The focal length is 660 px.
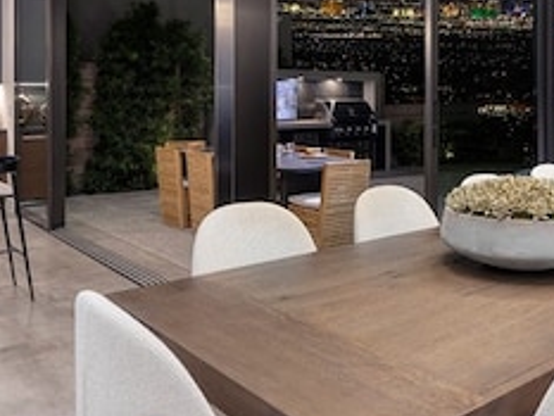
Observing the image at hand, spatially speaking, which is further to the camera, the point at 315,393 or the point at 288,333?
the point at 288,333

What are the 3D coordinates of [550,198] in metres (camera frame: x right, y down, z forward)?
(0.76, -0.02, 1.73)

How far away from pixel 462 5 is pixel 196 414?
167 inches

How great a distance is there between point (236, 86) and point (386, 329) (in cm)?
205

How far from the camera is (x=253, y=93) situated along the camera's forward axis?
129 inches

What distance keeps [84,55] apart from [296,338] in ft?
24.4

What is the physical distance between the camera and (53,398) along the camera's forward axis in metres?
2.99

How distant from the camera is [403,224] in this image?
2453 mm

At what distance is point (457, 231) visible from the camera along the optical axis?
178 centimetres

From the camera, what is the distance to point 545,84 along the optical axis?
449 cm

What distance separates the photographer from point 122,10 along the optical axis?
832cm

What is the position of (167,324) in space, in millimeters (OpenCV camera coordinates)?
(-216, 236, 1517)

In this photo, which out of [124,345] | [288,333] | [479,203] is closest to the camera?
[124,345]

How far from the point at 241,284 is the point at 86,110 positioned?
697 centimetres

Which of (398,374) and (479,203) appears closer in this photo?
(398,374)

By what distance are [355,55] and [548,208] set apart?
6721mm

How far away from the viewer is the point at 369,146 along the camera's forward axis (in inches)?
311

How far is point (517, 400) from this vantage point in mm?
1110

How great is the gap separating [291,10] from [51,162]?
3481mm

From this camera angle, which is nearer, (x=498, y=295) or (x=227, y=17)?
(x=498, y=295)

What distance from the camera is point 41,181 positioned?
7675mm

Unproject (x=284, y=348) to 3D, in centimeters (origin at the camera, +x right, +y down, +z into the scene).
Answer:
(3, 26, 133)

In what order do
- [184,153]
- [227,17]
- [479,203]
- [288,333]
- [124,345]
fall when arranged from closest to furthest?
[124,345] < [288,333] < [479,203] < [227,17] < [184,153]
